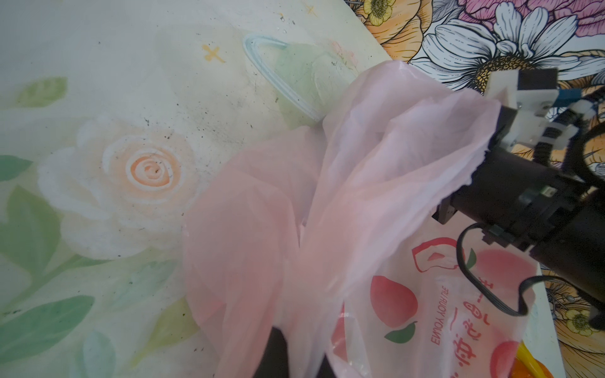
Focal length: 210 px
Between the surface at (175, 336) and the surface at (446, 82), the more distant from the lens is the surface at (446, 82).
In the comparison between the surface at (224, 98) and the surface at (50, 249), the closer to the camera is the surface at (50, 249).
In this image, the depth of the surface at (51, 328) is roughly 115 millimeters.
